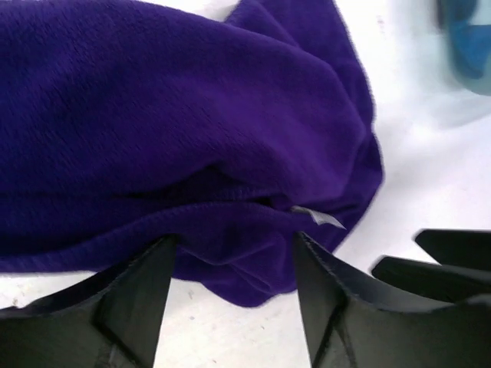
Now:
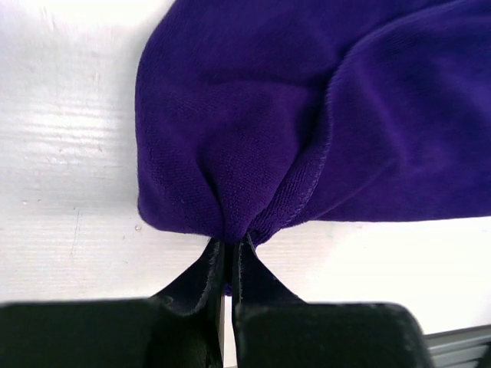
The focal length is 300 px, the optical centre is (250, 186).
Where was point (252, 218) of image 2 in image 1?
moved
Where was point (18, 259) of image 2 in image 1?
out of view
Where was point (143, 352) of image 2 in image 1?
on the gripper
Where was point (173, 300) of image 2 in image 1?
on the gripper
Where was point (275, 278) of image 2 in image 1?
on the gripper
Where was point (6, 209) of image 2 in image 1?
out of view
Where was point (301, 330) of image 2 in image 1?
on the gripper
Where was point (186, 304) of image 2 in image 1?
on the gripper
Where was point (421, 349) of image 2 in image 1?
on the gripper
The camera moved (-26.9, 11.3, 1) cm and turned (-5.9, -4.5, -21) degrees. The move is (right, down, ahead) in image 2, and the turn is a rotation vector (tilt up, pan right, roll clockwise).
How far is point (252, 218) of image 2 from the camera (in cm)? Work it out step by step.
Match in image 1: it moved, so can't triangulate
Depth by eye: about 14.9 cm
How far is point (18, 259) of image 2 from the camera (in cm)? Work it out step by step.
Match in image 1: out of view, so can't triangulate
Depth by eye: about 16.5 cm
